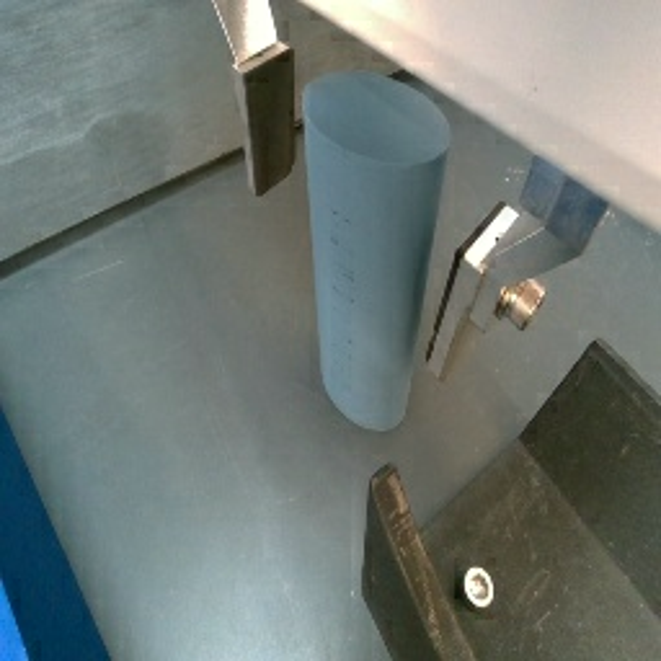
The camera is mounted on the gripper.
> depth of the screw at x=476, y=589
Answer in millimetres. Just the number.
132
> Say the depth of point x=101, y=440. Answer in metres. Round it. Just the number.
0.18
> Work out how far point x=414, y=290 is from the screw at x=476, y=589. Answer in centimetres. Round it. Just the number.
8
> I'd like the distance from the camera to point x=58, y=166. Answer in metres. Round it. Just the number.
0.23
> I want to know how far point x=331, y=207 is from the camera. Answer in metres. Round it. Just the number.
0.11
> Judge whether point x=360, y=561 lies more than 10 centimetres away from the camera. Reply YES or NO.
YES
